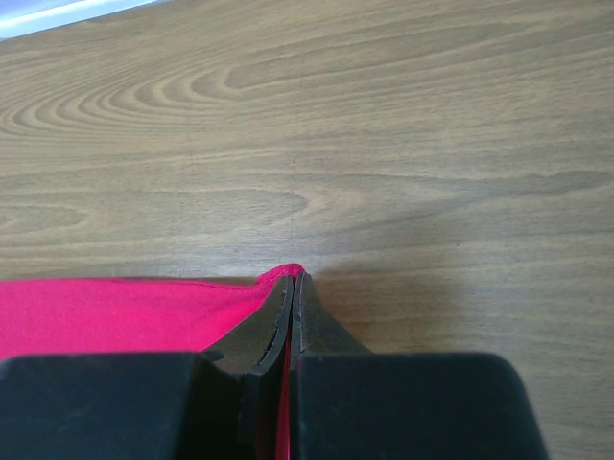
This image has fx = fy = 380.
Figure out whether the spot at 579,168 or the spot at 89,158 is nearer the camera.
the spot at 579,168
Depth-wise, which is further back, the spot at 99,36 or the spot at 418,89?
the spot at 99,36
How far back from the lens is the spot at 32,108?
about 10.6 inches
